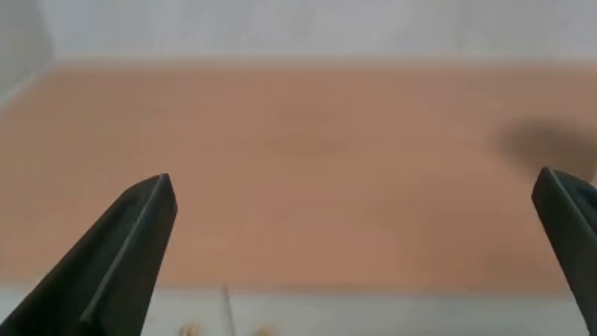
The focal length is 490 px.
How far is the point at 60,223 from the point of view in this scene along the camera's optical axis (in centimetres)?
55.0

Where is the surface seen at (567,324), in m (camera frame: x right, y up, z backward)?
(0.286, -0.166, -0.485)

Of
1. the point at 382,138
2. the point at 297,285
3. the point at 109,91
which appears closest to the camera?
the point at 297,285

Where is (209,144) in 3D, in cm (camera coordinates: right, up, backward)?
(-12.7, 3.3, -70.1)

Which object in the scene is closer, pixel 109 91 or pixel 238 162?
pixel 238 162

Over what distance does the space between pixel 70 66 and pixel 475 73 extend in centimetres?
80.2

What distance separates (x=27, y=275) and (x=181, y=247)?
0.150 m

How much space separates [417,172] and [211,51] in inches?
21.88

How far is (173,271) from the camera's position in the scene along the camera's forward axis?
473mm

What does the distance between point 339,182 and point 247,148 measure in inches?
6.14

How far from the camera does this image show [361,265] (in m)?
0.469

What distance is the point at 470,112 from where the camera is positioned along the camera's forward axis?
30.32 inches

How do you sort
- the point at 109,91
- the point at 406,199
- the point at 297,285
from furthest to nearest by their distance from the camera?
1. the point at 109,91
2. the point at 406,199
3. the point at 297,285

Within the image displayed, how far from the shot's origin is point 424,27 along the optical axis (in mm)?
936

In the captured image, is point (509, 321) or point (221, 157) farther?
point (221, 157)

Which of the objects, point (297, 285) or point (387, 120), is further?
point (387, 120)

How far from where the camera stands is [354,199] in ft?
1.865

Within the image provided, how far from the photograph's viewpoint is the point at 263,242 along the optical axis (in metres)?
0.503

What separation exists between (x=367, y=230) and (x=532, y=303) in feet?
0.599

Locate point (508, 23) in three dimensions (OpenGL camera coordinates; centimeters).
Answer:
(39.7, 27.3, -91.8)

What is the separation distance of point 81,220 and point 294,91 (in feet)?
1.437

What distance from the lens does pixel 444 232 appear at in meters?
0.507

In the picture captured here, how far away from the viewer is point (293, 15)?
944 millimetres
